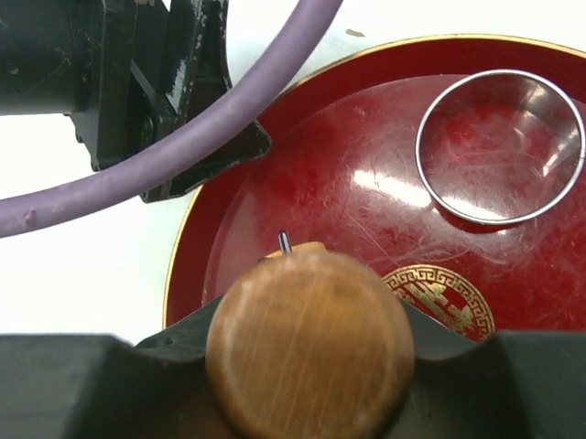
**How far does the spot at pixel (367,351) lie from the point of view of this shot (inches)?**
roughly 2.6 in

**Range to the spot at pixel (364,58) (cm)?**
roughly 21.3 cm

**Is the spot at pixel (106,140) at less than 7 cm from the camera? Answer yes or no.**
no

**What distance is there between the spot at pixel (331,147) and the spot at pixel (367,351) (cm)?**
roughly 18.6 cm

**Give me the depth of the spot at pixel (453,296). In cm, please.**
roughly 20.5 cm

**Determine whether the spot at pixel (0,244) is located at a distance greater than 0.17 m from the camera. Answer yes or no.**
yes

